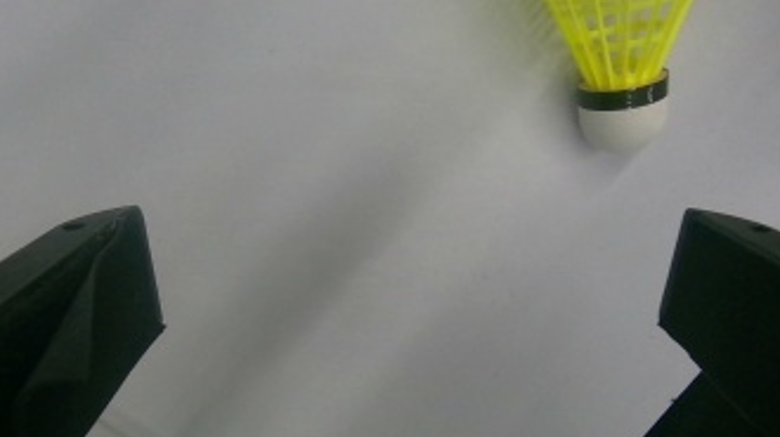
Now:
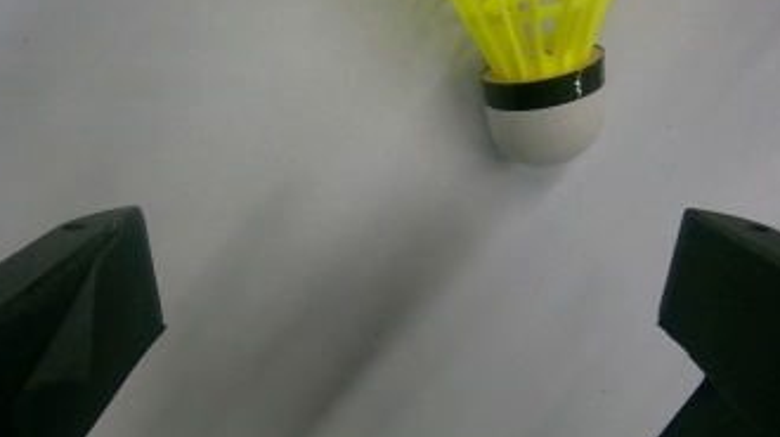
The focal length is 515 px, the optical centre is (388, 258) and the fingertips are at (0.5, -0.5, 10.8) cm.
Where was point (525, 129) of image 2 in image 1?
[606, 125]
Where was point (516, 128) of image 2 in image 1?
[600, 124]
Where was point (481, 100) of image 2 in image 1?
[575, 103]
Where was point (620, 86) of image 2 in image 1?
[679, 96]
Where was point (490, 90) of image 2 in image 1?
[583, 96]
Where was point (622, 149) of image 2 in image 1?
[674, 148]
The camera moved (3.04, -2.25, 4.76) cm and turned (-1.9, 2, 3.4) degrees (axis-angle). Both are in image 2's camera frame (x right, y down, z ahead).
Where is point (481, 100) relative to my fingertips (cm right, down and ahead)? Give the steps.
In image 1: (575, 103)
Lens distortion: small
Corrected for the turn = (575, 103) rotated by (1.9, -2, -3.4) degrees = (547, 76)
Shift in x = 547 − 481 = 66 px
Pixels from centre = 547 − 388 = 159 px
Depth = (focal length × move right − pixels from centre × move ahead) ÷ shift = (515 × 3.04 − 159 × 4.76) ÷ 66 = (1565.6 − 756.84) ÷ 66 = 808.76 ÷ 66 = 12.3 cm
Right of the camera = (x − centre x) × depth ÷ focal length = (481 − 388) × 12.3 ÷ 515 = 2.2 cm
Down from the camera = (y − centre y) × depth ÷ focal length = (100 − 258) × 12.3 ÷ 515 = -3.8 cm
Offset = (right, down, depth) − fingertips = (2.2, -3.8, 12.3) − (0.5, -0.5, 10.8) = (1.7, -3.3, 1.5) cm
Between the fingers? no
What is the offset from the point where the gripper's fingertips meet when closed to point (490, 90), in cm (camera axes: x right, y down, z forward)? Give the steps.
In image 1: (583, 96)
Lens distortion: small
Corrected for the turn = (583, 96) rotated by (1.9, -2, -3.4) degrees = (554, 68)
Shift in x = 554 − 490 = 64 px
Pixels from centre = 554 − 388 = 166 px
Depth = (focal length × move right − pixels from centre × move ahead) ÷ shift = (515 × 3.04 − 166 × 4.76) ÷ 64 = (1565.6 − 790.16) ÷ 64 = 775.44 ÷ 64 = 12.1 cm
Right of the camera = (x − centre x) × depth ÷ focal length = (490 − 388) × 12.1 ÷ 515 = 2.4 cm
Down from the camera = (y − centre y) × depth ÷ focal length = (90 − 258) × 12.1 ÷ 515 = -3.9 cm
Offset = (right, down, depth) − fingertips = (2.4, -3.9, 12.1) − (0.5, -0.5, 10.8) = (1.9, -3.4, 1.3) cm
Between the fingers? no
